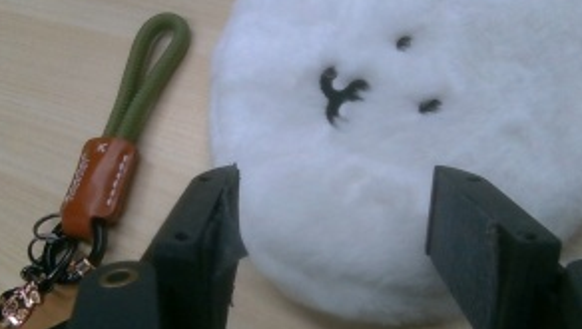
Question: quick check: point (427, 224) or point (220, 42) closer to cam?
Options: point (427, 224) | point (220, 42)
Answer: point (427, 224)

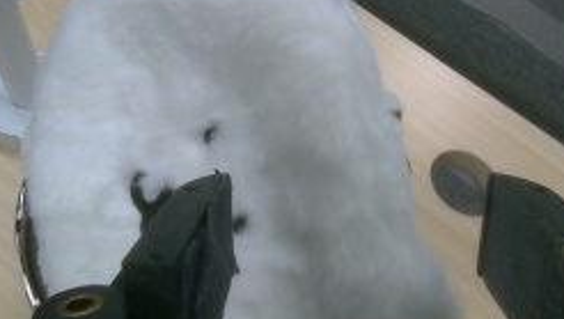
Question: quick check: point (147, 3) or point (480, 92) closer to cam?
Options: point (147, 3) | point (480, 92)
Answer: point (147, 3)

